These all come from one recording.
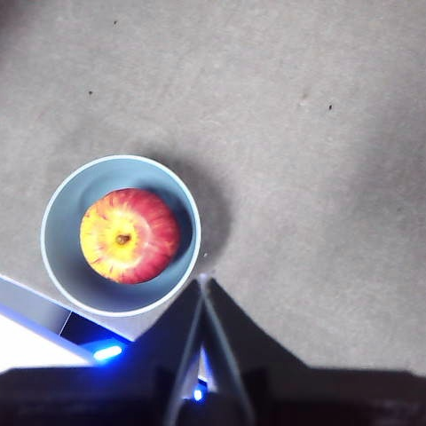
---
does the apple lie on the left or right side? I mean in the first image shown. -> Left
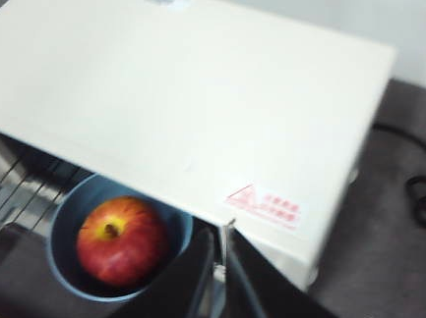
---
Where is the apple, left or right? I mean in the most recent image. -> Left
